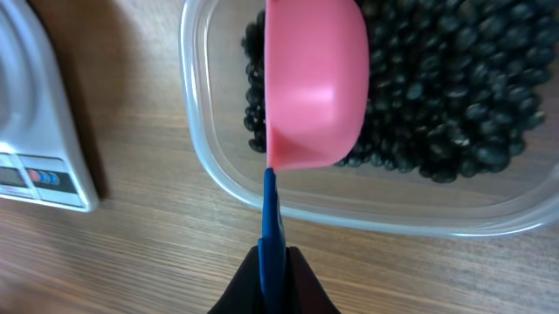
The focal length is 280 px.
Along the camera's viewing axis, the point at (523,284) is 0.18 m out.
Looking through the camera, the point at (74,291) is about 0.37 m away.
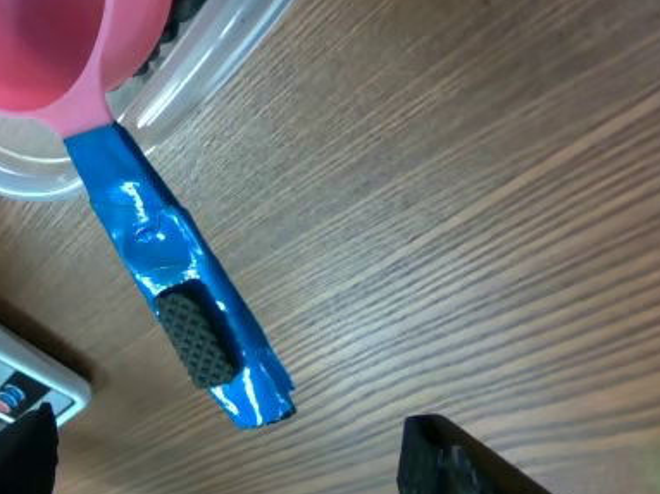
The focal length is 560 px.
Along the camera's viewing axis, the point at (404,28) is 0.17 m out.
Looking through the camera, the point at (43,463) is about 0.08 m away.
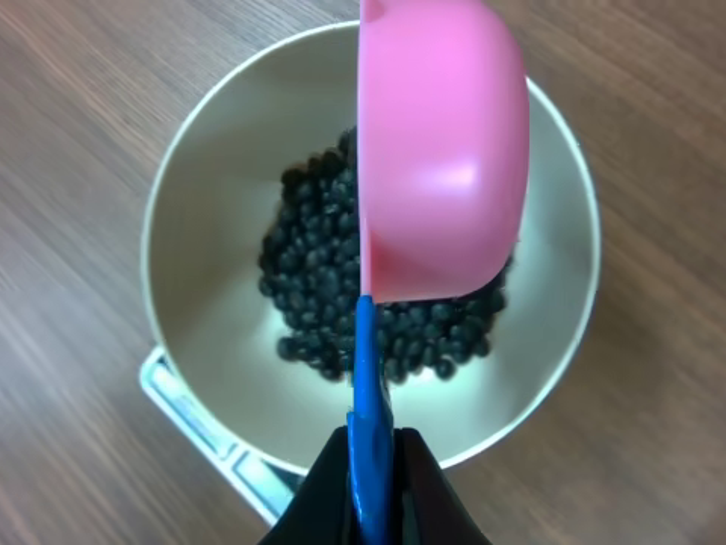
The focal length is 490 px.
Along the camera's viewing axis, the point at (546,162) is 0.18 m out.
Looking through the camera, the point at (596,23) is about 0.26 m away.
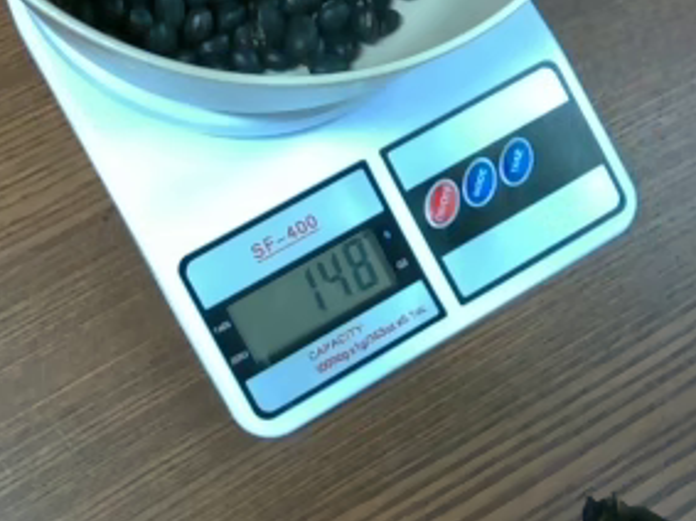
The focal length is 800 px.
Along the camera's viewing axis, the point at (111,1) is 0.21 m out.
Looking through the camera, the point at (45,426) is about 0.24 m away.
